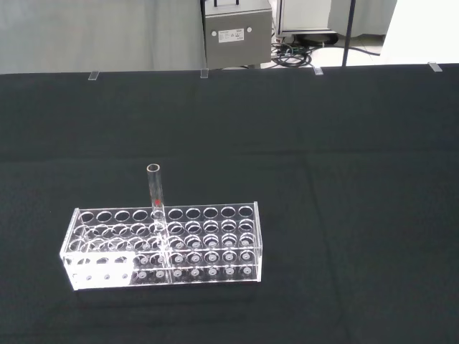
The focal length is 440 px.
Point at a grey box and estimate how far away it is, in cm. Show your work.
Pixel: (237, 32)
Edge pixels: (205, 34), (270, 34)
Size in the image = 270 - 205 = 65 px
Real size ~ 29.8 cm
Depth = focal length * real size / size in the image = 440 * 29.8 / 65 = 201.7 cm
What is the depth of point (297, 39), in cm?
262.2
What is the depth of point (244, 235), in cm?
60.2
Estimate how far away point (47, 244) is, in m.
0.648
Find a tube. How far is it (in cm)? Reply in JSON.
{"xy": [155, 190], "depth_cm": 55.9}
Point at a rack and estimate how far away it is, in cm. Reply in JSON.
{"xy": [166, 245], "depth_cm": 57.8}
